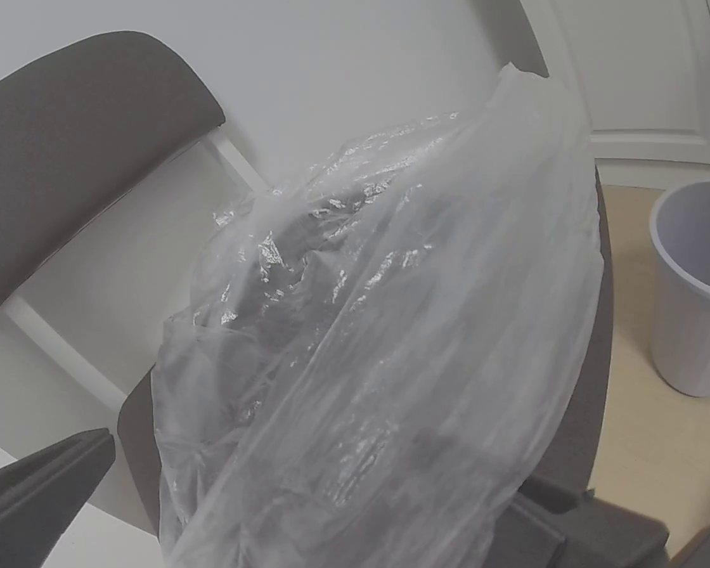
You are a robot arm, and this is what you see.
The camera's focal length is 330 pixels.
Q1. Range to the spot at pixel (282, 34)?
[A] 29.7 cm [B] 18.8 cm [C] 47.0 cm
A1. C

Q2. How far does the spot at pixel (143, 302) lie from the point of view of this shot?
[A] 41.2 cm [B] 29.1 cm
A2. A

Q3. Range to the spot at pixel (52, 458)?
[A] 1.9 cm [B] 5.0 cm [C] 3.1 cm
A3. B

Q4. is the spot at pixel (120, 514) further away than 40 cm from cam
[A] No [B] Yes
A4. A

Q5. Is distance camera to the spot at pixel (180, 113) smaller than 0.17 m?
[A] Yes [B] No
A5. B

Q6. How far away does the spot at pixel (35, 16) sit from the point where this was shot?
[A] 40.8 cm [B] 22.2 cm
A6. B

